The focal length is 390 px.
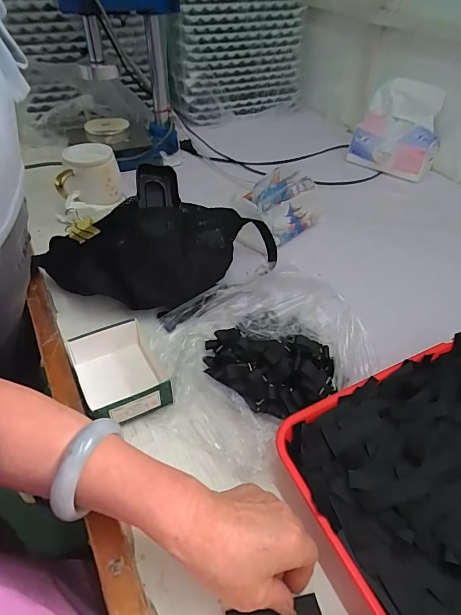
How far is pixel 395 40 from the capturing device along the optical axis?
0.807 meters

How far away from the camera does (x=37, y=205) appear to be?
671mm

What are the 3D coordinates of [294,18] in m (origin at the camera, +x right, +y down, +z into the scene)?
(0.147, -0.662, 0.903)

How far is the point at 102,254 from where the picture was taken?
1.564ft

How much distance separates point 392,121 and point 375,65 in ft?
0.672

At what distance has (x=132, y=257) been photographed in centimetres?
46.4

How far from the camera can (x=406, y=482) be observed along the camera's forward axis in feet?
1.112

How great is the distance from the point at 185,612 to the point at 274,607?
0.068m

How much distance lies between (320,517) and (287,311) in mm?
223

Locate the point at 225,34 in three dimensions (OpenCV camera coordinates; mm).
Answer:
(-11, -586, 847)

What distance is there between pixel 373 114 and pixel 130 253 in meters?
0.604

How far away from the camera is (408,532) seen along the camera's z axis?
0.310 metres

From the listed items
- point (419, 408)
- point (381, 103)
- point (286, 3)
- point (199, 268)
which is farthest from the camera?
point (286, 3)

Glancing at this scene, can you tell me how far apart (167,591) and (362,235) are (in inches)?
23.36

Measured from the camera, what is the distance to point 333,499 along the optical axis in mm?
327

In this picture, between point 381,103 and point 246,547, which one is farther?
point 381,103

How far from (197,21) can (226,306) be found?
67.5 centimetres

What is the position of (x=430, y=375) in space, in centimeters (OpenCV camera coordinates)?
(21.1, 7.1, 41.4)

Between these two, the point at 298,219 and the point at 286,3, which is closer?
the point at 298,219

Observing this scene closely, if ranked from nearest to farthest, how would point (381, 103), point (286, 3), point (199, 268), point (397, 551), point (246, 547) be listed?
point (246, 547) < point (397, 551) < point (199, 268) < point (381, 103) < point (286, 3)

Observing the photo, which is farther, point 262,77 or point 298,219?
point 262,77

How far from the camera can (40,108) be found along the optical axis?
830 millimetres

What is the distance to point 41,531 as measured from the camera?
555 millimetres
